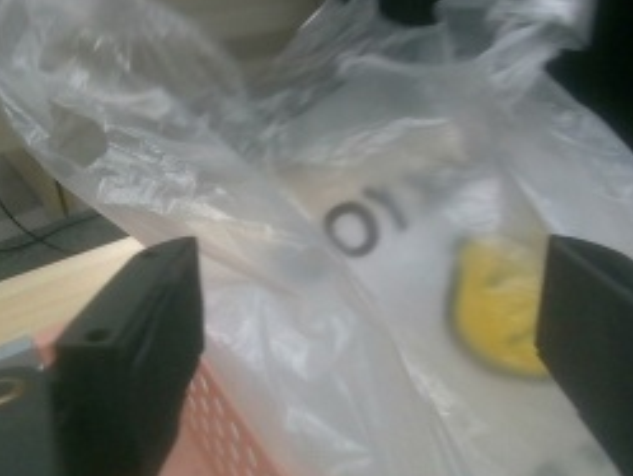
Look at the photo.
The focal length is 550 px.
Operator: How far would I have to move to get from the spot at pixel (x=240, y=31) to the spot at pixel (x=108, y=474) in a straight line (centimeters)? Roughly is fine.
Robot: roughly 170 cm
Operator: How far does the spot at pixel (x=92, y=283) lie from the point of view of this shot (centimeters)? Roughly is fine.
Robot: roughly 43 cm
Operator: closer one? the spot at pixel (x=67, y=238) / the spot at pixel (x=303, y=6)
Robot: the spot at pixel (x=67, y=238)
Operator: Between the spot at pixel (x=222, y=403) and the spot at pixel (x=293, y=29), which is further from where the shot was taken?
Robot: the spot at pixel (x=293, y=29)
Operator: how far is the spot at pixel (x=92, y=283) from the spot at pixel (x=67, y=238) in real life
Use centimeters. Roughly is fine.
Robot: roughly 117 cm
